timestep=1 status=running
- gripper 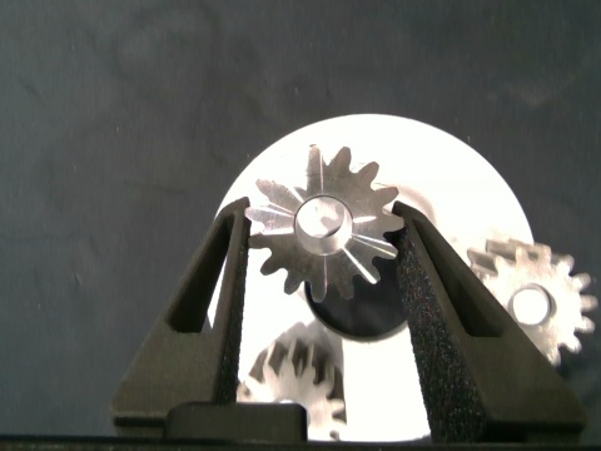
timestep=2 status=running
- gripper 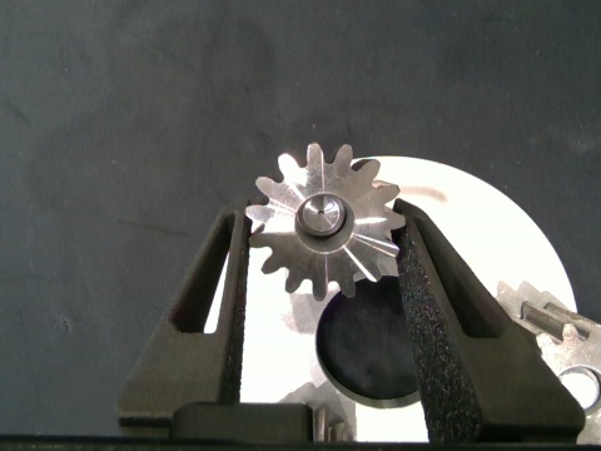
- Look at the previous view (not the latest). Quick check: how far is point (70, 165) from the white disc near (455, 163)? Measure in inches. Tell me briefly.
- That's roughly 6.7 inches.
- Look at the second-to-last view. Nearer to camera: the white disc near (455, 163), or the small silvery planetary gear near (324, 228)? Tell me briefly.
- The small silvery planetary gear.
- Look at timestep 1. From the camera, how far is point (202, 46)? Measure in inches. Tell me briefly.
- Roughly 7.0 inches.
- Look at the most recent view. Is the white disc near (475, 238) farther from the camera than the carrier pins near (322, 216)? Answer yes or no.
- Yes.
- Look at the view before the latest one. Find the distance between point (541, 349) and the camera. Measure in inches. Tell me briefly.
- Around 5.5 inches.
